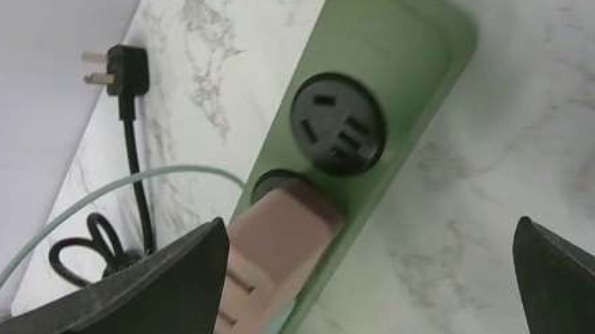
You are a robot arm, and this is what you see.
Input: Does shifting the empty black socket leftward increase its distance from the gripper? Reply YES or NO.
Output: YES
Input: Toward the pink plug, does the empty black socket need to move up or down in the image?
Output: down
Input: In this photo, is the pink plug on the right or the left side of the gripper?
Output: left
